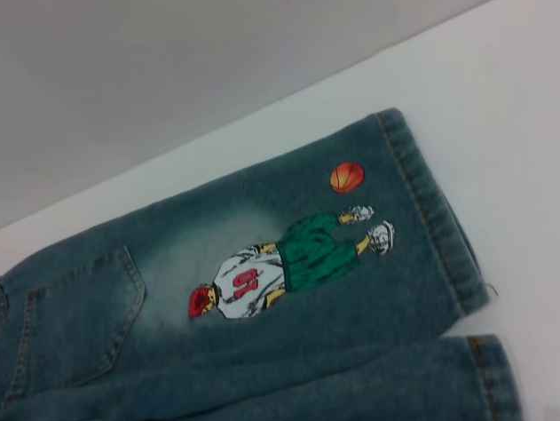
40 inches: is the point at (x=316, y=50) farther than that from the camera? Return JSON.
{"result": false}
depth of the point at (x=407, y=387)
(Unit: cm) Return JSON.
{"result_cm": 29.4}
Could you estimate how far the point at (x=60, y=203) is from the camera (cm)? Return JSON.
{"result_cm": 60.1}
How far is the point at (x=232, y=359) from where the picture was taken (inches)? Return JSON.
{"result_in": 14.3}
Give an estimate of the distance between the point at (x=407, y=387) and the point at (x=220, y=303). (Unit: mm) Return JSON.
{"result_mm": 156}
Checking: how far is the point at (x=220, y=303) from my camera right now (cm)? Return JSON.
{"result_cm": 39.8}
